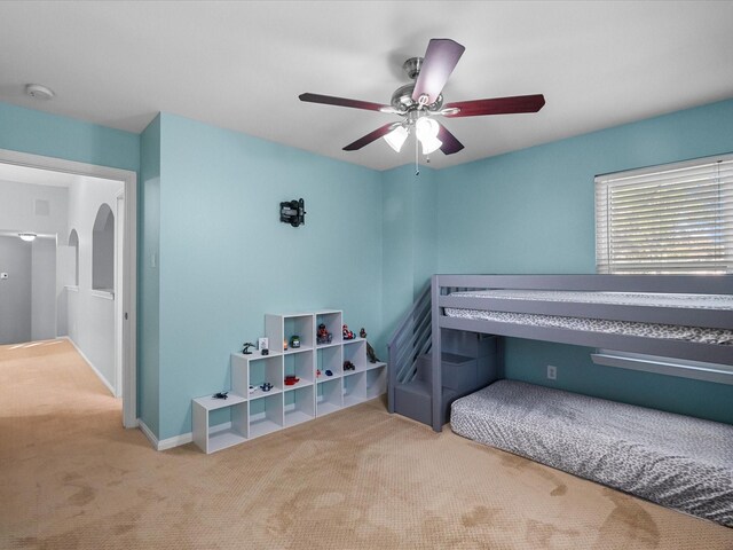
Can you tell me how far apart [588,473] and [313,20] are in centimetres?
292

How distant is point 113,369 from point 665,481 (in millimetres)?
4673

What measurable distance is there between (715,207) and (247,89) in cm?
324

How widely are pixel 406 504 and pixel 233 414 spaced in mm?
1688

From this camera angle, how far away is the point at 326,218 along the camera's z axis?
3.75m

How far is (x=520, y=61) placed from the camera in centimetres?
204

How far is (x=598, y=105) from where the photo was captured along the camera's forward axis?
8.45ft

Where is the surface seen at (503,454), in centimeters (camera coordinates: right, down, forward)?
(96, 126, 261)

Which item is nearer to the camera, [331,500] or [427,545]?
[427,545]

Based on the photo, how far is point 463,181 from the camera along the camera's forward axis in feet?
13.0

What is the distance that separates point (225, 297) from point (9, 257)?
21.8 ft

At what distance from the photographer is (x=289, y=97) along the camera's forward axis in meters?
2.47

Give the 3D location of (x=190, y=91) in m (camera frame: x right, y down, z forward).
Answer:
(-1.13, -1.18, 2.38)

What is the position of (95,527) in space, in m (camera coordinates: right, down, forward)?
(-1.35, 1.26, 1.86)

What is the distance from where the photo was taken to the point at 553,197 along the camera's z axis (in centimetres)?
329

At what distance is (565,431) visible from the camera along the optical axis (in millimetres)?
2389

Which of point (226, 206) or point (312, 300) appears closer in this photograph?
point (226, 206)

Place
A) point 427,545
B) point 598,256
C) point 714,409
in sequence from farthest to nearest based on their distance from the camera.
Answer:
1. point 598,256
2. point 714,409
3. point 427,545

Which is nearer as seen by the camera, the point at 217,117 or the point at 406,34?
the point at 406,34

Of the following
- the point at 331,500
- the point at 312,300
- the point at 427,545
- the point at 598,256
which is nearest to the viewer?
the point at 427,545

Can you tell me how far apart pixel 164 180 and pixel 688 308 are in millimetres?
3289

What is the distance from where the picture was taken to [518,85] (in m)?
2.29

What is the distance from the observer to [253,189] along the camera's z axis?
10.4 feet
